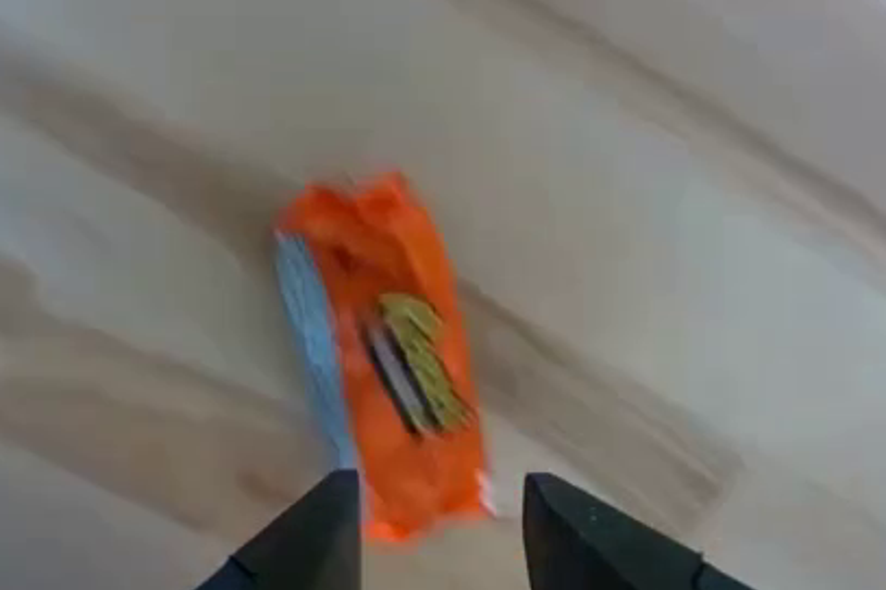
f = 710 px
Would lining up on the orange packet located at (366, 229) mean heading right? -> No
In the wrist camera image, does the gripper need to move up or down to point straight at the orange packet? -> Up
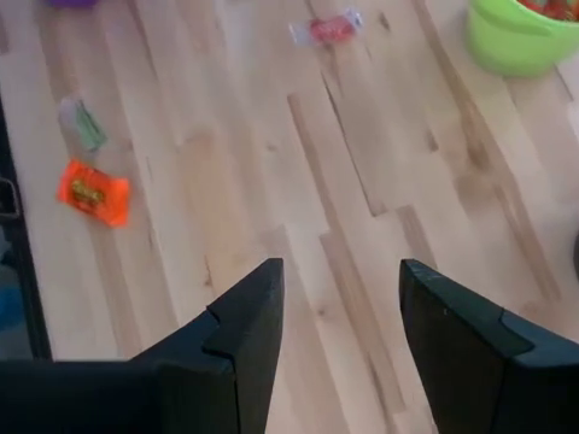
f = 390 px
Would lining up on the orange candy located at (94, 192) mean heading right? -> No
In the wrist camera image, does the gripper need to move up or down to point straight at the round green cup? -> Up
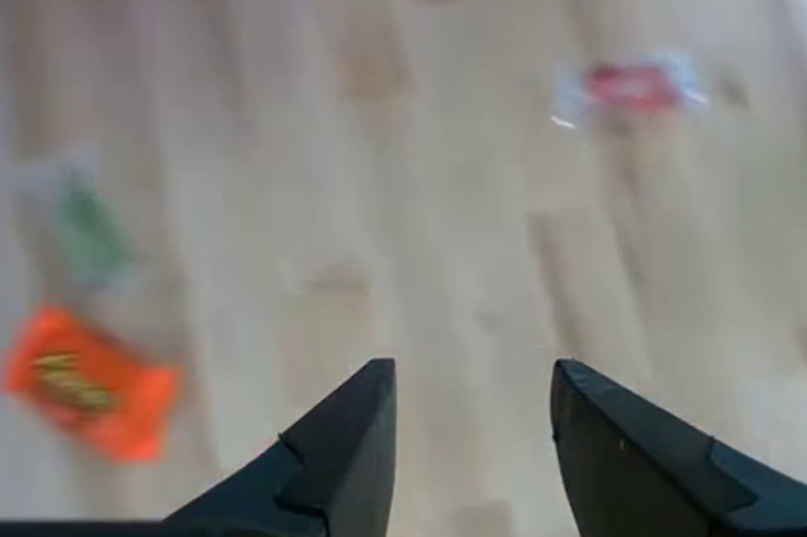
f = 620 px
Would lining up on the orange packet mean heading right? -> No
